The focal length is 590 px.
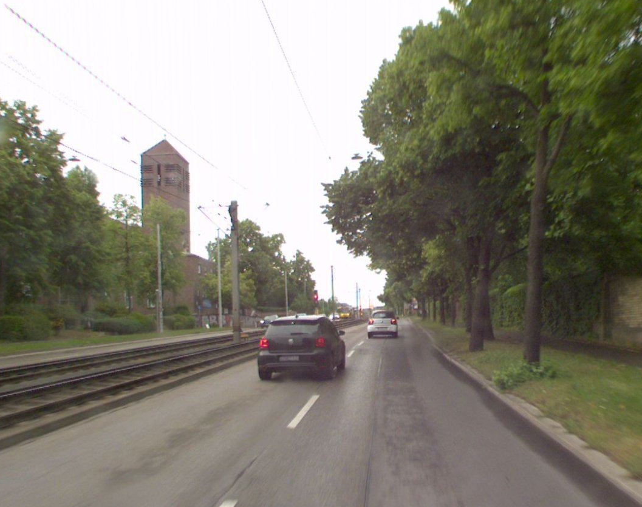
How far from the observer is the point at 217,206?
105 feet

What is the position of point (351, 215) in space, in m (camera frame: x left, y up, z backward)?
(-1.35, 1.45, -23.50)

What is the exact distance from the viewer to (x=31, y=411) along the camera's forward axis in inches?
363

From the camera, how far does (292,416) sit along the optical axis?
831 cm

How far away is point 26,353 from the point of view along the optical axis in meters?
31.0

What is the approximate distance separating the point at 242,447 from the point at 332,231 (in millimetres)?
16327

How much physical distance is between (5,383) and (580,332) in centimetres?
1903

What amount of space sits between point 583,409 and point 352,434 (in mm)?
2980

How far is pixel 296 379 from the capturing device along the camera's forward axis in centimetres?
1277

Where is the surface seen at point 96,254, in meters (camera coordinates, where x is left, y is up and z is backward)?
(16.97, -0.25, -47.42)

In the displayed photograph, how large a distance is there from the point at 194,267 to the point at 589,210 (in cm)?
6743

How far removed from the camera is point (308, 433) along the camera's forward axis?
713 cm

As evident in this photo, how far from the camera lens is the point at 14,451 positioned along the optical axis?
22.1 ft

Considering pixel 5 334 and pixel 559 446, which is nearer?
pixel 559 446

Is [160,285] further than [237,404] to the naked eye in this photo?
Yes

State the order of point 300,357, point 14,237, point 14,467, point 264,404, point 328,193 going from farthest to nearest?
point 14,237
point 328,193
point 300,357
point 264,404
point 14,467

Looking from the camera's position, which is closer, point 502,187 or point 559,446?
point 559,446

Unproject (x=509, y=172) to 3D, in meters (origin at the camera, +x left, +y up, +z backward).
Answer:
(-5.35, 2.24, -16.33)

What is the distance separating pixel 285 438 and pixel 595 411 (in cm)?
378

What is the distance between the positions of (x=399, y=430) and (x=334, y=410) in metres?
1.84

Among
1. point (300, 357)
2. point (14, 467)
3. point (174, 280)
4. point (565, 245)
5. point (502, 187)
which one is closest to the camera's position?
point (14, 467)

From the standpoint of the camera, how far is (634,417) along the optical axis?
6169 mm

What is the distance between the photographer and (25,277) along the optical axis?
3808 centimetres
